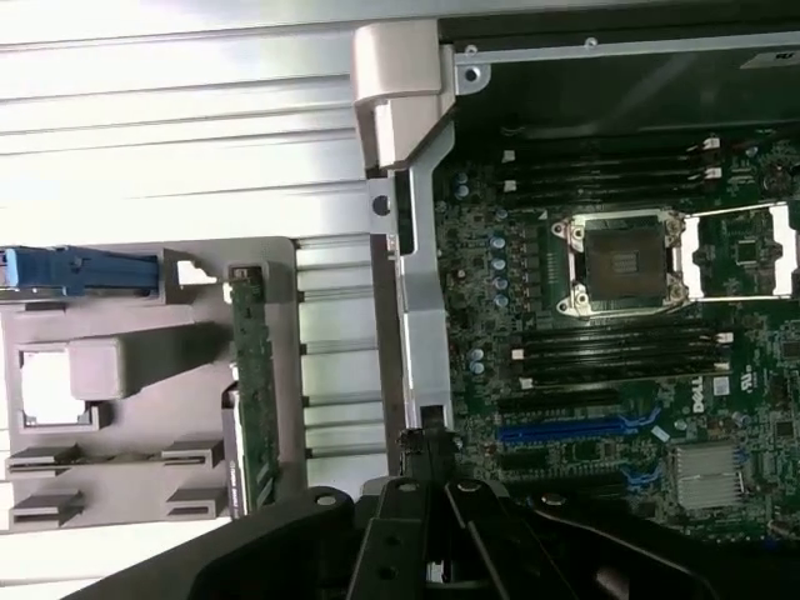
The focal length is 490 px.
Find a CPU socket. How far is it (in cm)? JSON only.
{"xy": [623, 275], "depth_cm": 35.3}
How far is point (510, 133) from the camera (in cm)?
33.5
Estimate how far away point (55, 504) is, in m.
0.347
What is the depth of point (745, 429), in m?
0.359
